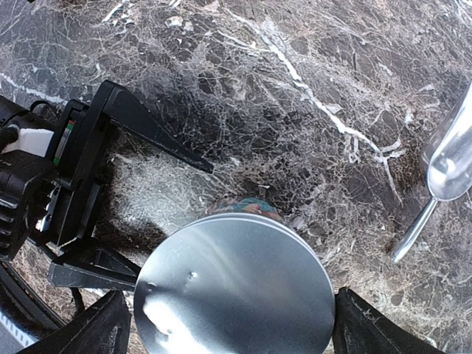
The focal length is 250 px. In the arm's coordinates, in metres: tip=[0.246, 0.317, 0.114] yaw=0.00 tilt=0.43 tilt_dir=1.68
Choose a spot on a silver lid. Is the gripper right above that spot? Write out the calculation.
Silver lid: pixel (233, 284)
Going straight down, the gripper lands at: (229, 305)
Error right in the image: about 0.001 m
Error up in the image: about 0.012 m
Image right, in the arm's axes = (cos(yaw), sin(yaw)) = (cos(0.00), sin(0.00)) = (1.000, 0.000)
Image up, in the arm's axes = (-sin(yaw), cos(yaw)) = (0.000, 1.000)
Move = error right * image right + error up * image up = 0.001 * (1.000, 0.000) + 0.012 * (0.000, 1.000) = (0.001, 0.012) m
Goal = tip + move = (0.246, 0.317) + (0.001, 0.012) = (0.247, 0.329) m
Length of the move = sqrt(0.001^2 + 0.012^2) = 0.012 m
Lined up (within 0.02 m)? 0.012 < 0.02, so yes
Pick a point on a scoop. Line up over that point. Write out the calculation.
Scoop: pixel (446, 156)
Going straight down, the gripper lands at: (229, 305)
Error right in the image: about 0.159 m
Error up in the image: about 0.065 m
Image right, in the arm's axes = (cos(yaw), sin(yaw)) = (cos(0.00), sin(0.00)) = (1.000, 0.000)
Image up, in the arm's axes = (-sin(yaw), cos(yaw)) = (0.000, 1.000)
Move = error right * image right + error up * image up = 0.159 * (1.000, 0.000) + 0.065 * (0.000, 1.000) = (0.159, 0.065) m
Goal = tip + move = (0.246, 0.317) + (0.159, 0.065) = (0.405, 0.382) m
Length of the move = sqrt(0.159^2 + 0.065^2) = 0.172 m
Lined up before the move (within 0.02 m)? 0.172 >= 0.02, so no
